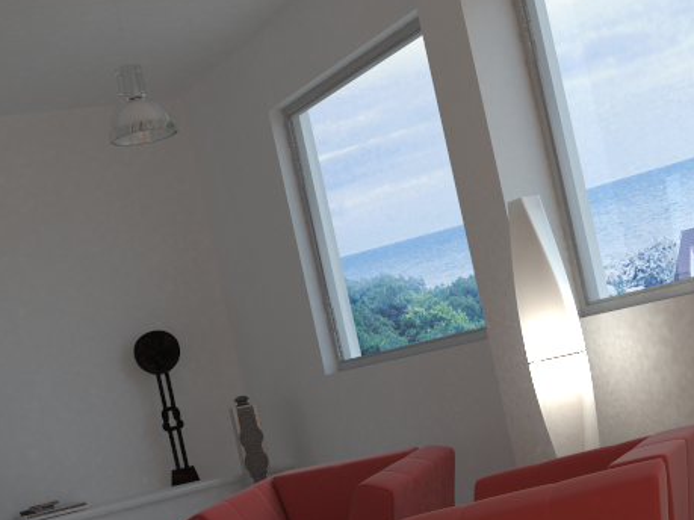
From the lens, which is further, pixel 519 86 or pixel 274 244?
pixel 274 244

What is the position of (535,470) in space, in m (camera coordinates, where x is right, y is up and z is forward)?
(0.71, -0.79, 4.96)

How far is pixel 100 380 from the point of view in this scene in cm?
980

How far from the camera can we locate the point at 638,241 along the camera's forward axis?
6.07 m

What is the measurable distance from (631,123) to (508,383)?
4.74 ft

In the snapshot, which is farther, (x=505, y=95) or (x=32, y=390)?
(x=32, y=390)

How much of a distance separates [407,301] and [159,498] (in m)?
2.41

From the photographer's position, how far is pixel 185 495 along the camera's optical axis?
30.5 feet

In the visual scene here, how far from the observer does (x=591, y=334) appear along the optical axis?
247 inches

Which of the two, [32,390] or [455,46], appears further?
[32,390]

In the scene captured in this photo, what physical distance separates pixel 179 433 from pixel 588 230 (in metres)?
4.33

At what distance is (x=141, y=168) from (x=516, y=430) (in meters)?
4.58

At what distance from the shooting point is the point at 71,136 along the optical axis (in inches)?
395

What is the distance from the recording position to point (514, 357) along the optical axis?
6.52 metres

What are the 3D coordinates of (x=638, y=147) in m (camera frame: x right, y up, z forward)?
(1.31, 0.50, 5.98)

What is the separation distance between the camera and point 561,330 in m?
5.84

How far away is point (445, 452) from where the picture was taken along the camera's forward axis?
6.69 metres

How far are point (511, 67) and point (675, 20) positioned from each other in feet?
3.51

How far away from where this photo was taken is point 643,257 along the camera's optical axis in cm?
605

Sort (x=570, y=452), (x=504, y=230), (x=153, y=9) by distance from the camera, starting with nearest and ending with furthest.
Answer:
(x=570, y=452) → (x=504, y=230) → (x=153, y=9)

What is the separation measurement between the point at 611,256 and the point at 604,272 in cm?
11

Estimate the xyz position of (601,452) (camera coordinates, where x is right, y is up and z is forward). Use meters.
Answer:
(0.94, -0.71, 4.87)

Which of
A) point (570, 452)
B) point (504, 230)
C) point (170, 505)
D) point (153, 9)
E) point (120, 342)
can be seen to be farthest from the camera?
point (120, 342)
